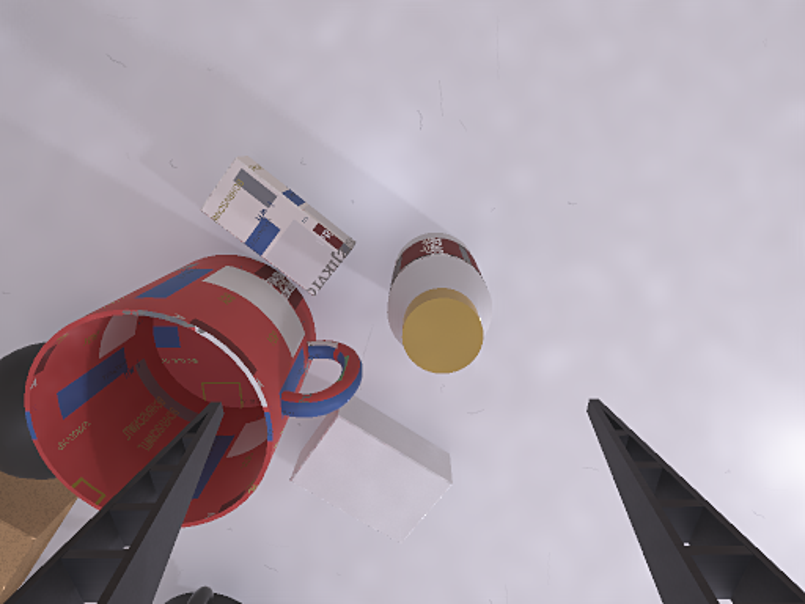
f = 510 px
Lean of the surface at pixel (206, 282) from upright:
1 deg
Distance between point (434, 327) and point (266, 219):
4.4 inches
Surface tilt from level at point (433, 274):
63 deg
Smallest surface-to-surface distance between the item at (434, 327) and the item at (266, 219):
0.9 inches
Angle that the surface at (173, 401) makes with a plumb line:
1 deg
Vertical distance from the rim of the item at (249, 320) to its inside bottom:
3.6 inches
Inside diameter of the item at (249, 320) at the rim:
3.6 inches
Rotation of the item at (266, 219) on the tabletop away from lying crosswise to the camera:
39 deg
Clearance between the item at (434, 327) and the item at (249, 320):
1.0 inches
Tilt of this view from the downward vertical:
18 deg
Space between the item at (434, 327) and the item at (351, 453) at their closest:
2.5 inches
